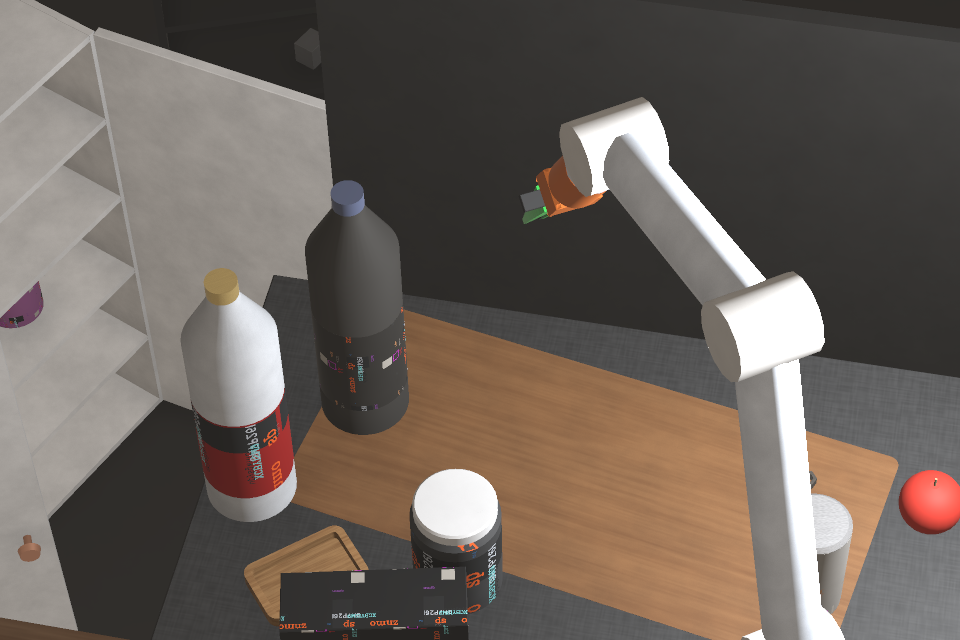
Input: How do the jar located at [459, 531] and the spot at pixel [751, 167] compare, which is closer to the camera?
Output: Should be the jar located at [459, 531].
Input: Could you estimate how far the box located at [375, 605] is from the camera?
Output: 7.3 ft, roughly.
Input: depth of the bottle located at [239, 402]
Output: I'd estimate 7.4 ft.
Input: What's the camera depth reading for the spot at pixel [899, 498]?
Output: Looks like 7.8 ft.
